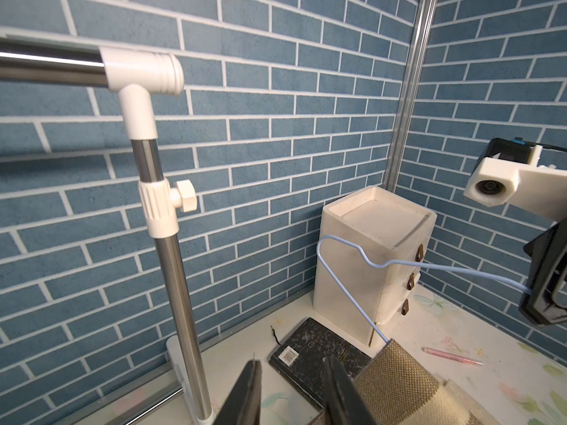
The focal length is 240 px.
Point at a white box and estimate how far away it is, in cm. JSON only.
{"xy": [374, 219], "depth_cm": 59.1}
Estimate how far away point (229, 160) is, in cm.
45.5
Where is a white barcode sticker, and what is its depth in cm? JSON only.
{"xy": [289, 355], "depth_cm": 51.9}
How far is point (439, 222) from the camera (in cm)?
75.4
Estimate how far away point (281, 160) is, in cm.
53.1
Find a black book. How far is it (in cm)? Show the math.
Location: (313, 343)
Endpoints: (294, 386), (340, 337)
Span in pixels = sqrt((340 - 294)^2 + (386 - 337)^2) = 67 px
Physical span: about 14.8 cm
Depth = focal length * physical span / span in pixels = 240 * 14.8 / 67 = 53.0 cm
